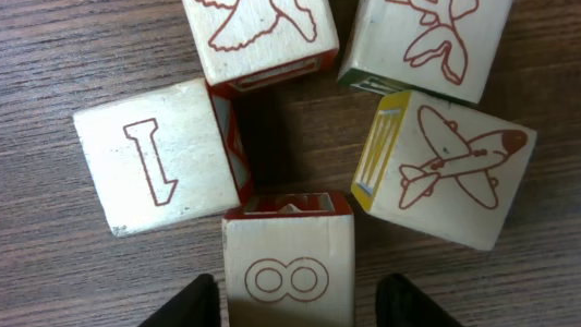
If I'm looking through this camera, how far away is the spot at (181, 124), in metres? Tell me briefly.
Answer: The depth of the spot at (181, 124) is 0.077 metres.
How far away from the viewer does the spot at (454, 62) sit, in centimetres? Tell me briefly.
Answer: Seen from the camera, the spot at (454, 62) lies at a depth of 7.4 centimetres.
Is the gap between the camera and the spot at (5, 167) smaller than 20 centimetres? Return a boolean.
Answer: true
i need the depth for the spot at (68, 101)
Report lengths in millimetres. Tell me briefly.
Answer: Measured from the camera, the spot at (68, 101) is 107 millimetres away.
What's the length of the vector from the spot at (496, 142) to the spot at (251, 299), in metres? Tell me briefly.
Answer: Going straight from the spot at (496, 142) to the spot at (251, 299) covers 0.065 metres.
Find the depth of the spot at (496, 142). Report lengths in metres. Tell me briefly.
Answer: The spot at (496, 142) appears at a camera distance of 0.075 metres.
